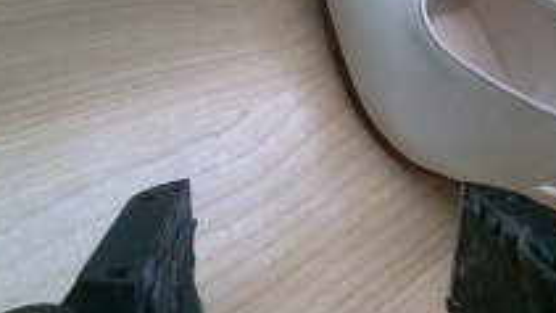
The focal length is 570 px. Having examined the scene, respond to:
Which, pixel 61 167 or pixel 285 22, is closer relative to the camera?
pixel 61 167

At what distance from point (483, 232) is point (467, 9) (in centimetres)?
16.6

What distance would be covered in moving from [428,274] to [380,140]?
50 millimetres

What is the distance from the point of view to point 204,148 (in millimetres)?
172

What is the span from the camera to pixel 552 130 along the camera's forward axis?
0.159 metres

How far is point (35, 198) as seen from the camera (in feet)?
0.469

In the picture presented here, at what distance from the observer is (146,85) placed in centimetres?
17.2

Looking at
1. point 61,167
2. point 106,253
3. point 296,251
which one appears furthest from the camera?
point 296,251

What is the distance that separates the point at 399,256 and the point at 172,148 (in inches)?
3.23

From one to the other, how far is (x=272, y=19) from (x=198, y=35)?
0.102ft

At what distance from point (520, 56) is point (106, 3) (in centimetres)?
15.1

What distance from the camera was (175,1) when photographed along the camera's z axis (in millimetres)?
190

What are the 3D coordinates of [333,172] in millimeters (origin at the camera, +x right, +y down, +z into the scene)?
(18, 6, 191)

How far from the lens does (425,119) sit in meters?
0.186

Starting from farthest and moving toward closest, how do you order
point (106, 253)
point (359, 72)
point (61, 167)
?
1. point (359, 72)
2. point (61, 167)
3. point (106, 253)

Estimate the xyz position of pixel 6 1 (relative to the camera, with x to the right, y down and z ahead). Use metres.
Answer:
(-0.076, -0.043, 0.163)

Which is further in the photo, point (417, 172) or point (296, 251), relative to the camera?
point (417, 172)

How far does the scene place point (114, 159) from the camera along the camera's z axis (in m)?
0.157

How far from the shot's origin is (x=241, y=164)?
175mm

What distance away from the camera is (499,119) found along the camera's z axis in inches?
6.70

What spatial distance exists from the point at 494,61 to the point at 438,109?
65mm

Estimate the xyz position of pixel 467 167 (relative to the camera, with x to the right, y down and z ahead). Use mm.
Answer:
(60, 4, 183)

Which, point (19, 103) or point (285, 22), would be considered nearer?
point (19, 103)
